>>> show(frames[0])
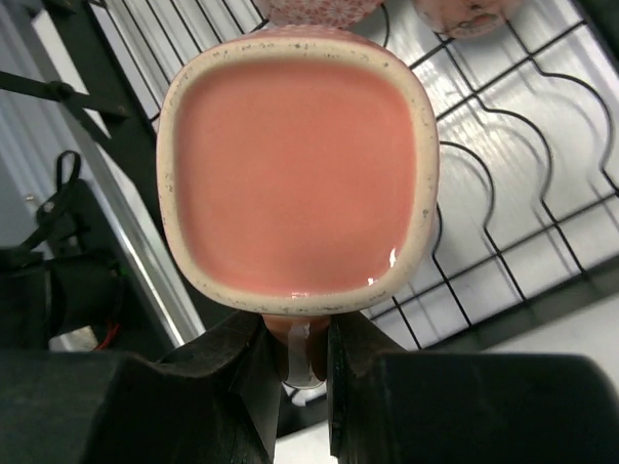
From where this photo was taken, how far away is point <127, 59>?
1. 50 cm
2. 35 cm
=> 2
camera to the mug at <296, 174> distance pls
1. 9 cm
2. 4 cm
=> 1
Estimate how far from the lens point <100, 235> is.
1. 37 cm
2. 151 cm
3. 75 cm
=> 1
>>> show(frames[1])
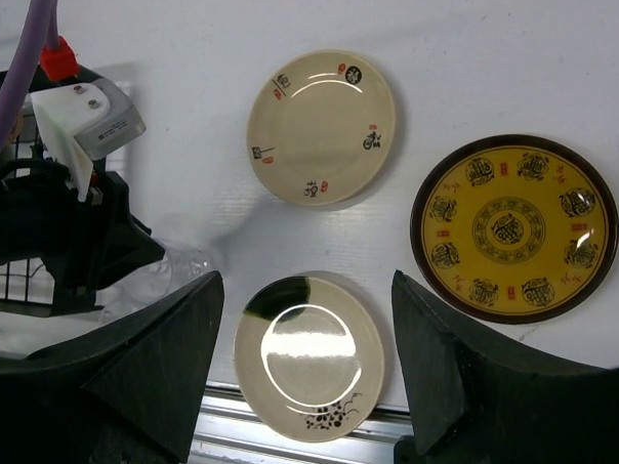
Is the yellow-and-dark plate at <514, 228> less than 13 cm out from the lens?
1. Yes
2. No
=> 2
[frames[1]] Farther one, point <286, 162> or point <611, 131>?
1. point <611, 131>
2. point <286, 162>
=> 2
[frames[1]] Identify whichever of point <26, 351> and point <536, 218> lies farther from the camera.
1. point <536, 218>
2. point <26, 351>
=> 2
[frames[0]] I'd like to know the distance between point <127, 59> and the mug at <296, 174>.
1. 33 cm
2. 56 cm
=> 1
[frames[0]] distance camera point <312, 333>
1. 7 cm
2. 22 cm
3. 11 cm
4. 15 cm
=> 3
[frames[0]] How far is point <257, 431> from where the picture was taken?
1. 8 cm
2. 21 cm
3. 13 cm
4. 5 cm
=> 1
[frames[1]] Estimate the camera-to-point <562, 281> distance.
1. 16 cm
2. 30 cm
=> 2
